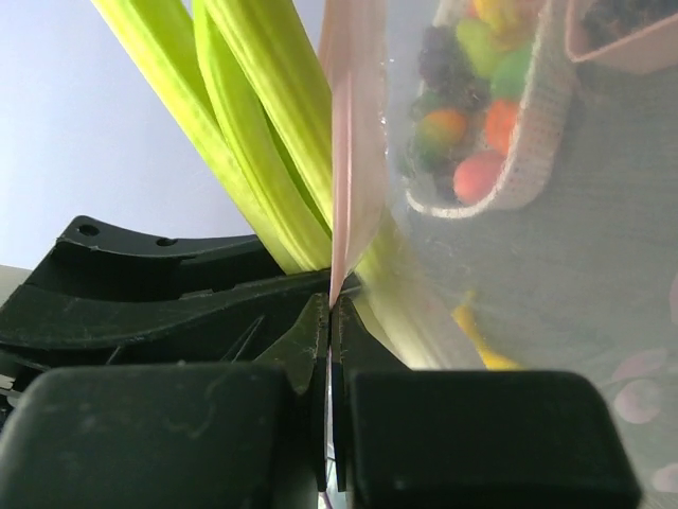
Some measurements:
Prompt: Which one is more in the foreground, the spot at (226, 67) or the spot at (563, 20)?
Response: Closer: the spot at (226, 67)

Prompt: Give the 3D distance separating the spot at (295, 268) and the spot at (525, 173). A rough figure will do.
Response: approx 39 centimetres

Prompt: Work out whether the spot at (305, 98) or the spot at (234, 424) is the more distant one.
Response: The spot at (305, 98) sits farther back.

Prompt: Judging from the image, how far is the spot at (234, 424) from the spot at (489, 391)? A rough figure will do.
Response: I'd say 2 centimetres.

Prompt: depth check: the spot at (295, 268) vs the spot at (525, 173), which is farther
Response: The spot at (525, 173) sits farther back.

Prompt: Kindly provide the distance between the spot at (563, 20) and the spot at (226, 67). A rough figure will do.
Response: 44 centimetres

